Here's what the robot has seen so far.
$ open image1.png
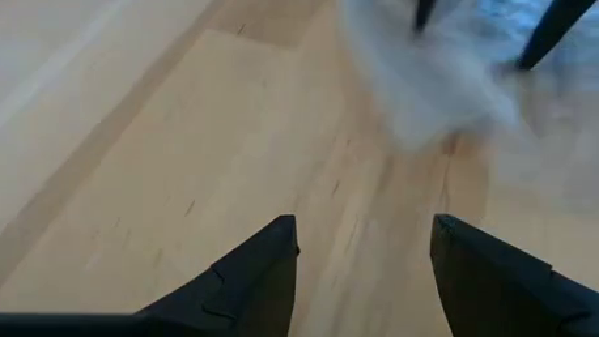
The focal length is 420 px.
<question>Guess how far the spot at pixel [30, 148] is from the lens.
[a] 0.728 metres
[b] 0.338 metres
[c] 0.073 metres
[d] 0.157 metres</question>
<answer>[d] 0.157 metres</answer>
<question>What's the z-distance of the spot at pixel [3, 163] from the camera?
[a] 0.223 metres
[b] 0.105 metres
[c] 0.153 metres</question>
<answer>[c] 0.153 metres</answer>
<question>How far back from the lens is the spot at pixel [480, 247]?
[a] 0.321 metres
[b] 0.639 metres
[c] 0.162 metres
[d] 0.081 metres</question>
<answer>[d] 0.081 metres</answer>
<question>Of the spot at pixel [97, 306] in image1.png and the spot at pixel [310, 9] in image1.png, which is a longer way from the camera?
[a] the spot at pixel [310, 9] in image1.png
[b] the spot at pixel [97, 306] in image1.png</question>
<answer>[a] the spot at pixel [310, 9] in image1.png</answer>
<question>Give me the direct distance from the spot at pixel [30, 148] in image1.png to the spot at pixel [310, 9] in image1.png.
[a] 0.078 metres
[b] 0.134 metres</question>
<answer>[b] 0.134 metres</answer>
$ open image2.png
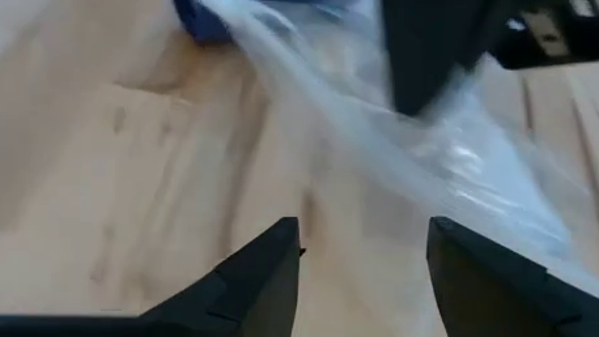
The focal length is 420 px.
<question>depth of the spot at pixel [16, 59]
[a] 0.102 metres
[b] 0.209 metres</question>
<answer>[b] 0.209 metres</answer>
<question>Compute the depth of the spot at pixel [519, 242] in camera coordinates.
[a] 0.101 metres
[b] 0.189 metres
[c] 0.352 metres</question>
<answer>[b] 0.189 metres</answer>
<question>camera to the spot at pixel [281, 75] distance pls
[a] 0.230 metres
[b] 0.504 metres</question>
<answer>[a] 0.230 metres</answer>
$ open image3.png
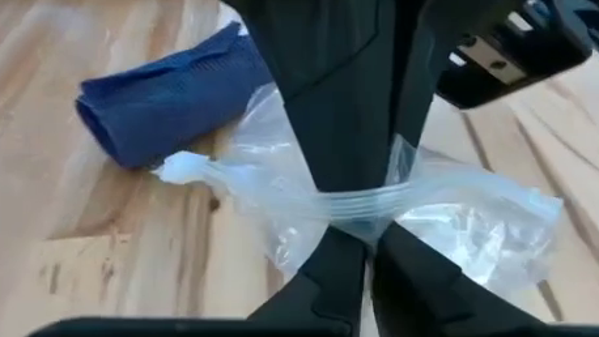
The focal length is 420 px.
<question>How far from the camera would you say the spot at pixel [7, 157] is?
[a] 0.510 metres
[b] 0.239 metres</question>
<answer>[b] 0.239 metres</answer>
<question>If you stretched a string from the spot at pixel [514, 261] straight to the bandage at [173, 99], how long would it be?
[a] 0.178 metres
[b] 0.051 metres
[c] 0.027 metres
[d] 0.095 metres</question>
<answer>[a] 0.178 metres</answer>
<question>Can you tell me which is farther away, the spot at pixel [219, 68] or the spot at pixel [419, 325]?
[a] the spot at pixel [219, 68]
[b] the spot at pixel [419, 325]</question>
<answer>[a] the spot at pixel [219, 68]</answer>
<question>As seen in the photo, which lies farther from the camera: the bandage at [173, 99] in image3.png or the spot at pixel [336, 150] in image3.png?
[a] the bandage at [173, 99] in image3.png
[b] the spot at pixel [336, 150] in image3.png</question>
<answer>[a] the bandage at [173, 99] in image3.png</answer>
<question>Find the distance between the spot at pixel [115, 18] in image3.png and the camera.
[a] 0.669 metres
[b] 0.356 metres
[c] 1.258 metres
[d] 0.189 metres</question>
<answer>[b] 0.356 metres</answer>
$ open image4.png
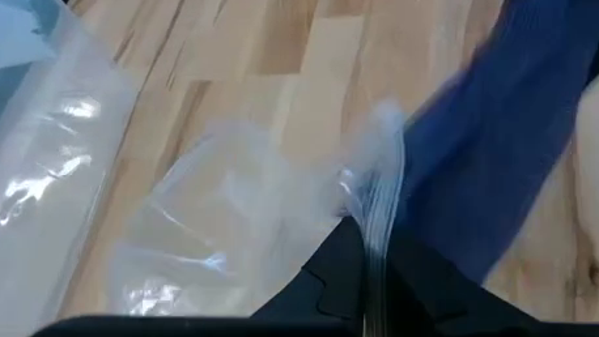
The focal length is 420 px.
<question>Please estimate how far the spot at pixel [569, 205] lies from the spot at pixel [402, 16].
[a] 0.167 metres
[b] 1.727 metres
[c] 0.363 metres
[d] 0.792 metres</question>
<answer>[a] 0.167 metres</answer>
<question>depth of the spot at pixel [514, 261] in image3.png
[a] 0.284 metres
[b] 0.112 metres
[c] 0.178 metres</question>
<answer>[c] 0.178 metres</answer>
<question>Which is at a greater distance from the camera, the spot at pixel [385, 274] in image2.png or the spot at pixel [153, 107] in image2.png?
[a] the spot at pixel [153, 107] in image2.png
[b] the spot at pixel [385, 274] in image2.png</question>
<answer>[a] the spot at pixel [153, 107] in image2.png</answer>
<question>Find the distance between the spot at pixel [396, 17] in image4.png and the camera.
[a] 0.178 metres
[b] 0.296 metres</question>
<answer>[b] 0.296 metres</answer>
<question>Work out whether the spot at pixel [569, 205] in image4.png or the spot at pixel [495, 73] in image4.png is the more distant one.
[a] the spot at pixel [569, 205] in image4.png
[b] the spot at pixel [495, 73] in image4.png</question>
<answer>[a] the spot at pixel [569, 205] in image4.png</answer>
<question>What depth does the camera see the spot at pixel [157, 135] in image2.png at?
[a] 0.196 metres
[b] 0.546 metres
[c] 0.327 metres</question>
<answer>[a] 0.196 metres</answer>
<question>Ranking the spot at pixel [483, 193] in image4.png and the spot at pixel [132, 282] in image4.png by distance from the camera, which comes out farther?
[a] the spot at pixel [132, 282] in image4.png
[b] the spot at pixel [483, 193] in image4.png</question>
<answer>[a] the spot at pixel [132, 282] in image4.png</answer>
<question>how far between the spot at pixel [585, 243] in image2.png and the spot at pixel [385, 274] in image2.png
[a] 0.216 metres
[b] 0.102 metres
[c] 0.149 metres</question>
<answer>[b] 0.102 metres</answer>
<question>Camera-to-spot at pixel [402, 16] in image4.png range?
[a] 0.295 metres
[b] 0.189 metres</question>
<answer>[a] 0.295 metres</answer>
